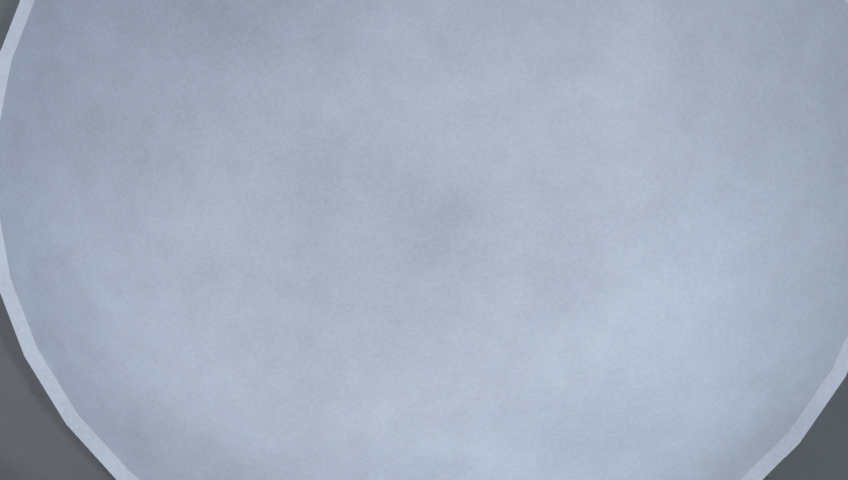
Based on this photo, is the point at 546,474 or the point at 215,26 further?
the point at 215,26

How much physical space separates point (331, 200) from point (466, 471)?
0.240 ft

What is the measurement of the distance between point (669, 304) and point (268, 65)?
4.35 inches

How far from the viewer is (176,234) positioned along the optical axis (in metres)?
0.433

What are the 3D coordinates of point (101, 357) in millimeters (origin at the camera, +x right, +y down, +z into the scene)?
(-69, 25, 403)

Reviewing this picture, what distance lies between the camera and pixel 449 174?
44.5cm

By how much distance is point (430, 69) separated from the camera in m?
0.452

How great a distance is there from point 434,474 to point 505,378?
2.9cm

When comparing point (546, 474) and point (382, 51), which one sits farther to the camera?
point (382, 51)

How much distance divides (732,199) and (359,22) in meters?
0.099

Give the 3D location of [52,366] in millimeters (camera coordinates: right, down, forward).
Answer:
(-75, 26, 381)

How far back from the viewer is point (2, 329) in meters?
0.439

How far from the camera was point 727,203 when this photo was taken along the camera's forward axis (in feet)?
1.413

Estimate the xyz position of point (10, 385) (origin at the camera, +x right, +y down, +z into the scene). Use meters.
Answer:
(-0.096, 0.034, 0.435)

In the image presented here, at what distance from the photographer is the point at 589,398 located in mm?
425

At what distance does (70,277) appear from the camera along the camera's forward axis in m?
0.408

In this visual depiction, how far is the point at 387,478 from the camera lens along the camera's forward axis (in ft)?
1.360

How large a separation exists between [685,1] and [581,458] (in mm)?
109

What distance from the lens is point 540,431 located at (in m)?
0.422

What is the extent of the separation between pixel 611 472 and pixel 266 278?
0.093 m
